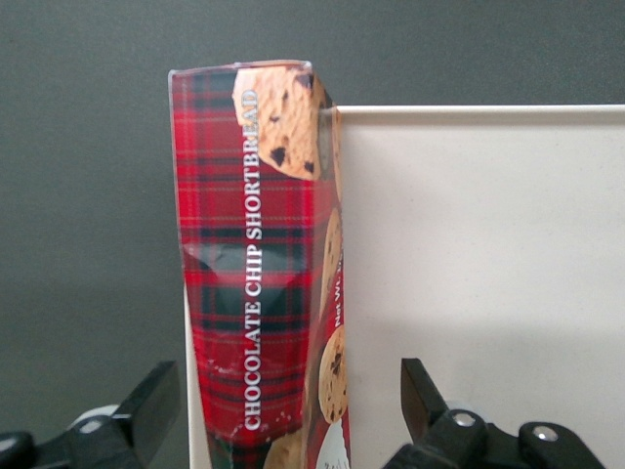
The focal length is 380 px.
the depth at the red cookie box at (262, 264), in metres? ~0.112 m
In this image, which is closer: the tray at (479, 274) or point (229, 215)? point (229, 215)
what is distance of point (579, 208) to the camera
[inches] ~7.1 in
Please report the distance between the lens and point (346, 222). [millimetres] ~186 mm
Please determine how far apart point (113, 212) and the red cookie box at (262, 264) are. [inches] ~4.9 in
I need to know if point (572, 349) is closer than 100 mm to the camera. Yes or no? no
